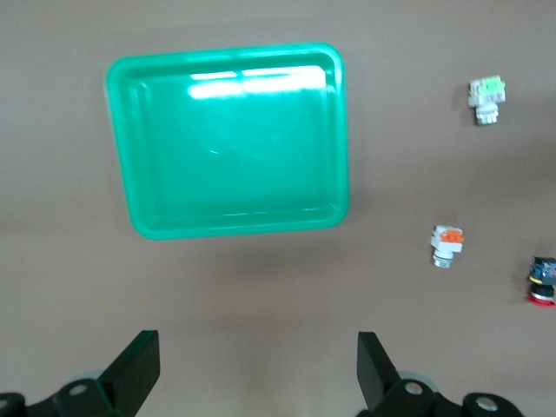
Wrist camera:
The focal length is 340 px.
Query: Tell me the along-axis distance from the gripper's tips to the green tray at pixel <340, 131>.
Result: 334mm
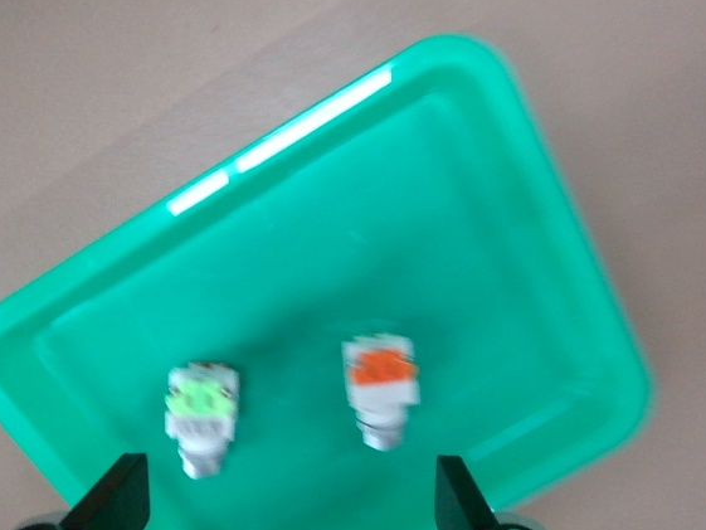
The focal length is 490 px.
Query: Tell me the along-axis distance from the gripper's tips to the silver-white orange-faced button at pixel <383, 383>.
Result: 110mm
